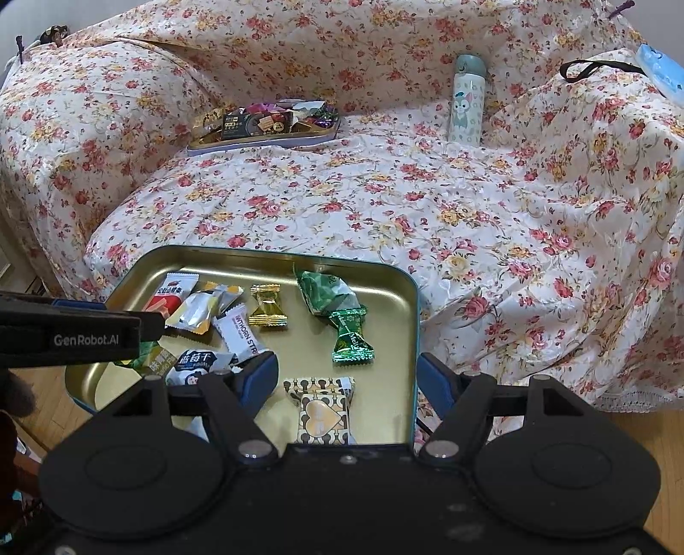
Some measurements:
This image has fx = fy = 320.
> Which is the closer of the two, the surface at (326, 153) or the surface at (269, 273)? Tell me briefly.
That's the surface at (269, 273).
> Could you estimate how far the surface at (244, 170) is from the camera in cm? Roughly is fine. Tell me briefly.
Its depth is about 49 cm.
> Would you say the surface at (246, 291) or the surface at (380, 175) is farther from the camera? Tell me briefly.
The surface at (380, 175) is the farther one.
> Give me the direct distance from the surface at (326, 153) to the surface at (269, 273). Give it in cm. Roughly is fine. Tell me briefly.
roughly 30 cm
